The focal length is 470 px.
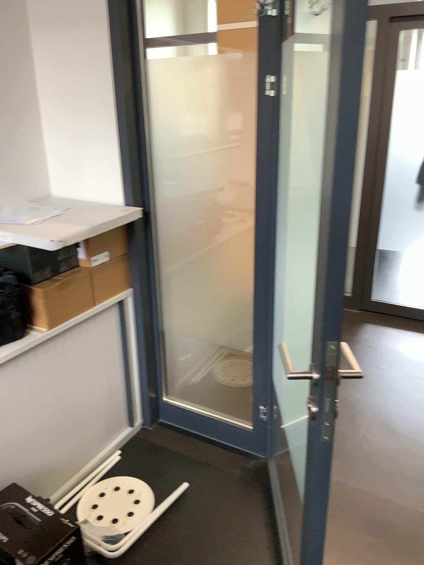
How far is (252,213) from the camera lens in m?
1.90

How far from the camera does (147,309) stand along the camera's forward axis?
228cm

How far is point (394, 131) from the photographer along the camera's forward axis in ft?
10.6

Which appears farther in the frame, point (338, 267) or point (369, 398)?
point (369, 398)

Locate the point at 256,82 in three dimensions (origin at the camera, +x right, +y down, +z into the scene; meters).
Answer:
(0.16, -0.71, 1.67)

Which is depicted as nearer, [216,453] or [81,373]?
[81,373]

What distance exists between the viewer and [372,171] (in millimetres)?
3396

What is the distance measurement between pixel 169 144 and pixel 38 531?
58.9 inches

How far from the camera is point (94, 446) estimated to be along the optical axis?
220 centimetres

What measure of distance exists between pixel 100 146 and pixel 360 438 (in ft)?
6.04

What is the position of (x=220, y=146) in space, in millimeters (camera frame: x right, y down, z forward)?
(35, -542, 1885)

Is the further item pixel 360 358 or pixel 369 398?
pixel 360 358

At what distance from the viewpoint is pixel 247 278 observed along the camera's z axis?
2037 mm

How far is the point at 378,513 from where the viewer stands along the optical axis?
1.92m

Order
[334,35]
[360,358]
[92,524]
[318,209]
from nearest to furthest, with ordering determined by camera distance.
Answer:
[334,35]
[318,209]
[92,524]
[360,358]

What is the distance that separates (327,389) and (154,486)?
4.39 ft

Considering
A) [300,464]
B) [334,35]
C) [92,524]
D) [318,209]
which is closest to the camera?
[334,35]

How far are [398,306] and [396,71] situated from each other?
1.65m

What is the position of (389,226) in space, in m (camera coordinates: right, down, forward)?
(1.31, -0.41, 3.47)

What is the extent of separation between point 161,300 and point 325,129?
1599mm

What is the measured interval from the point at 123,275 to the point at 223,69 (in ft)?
3.18

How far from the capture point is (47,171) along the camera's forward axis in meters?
2.22

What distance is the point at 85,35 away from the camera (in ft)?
6.21
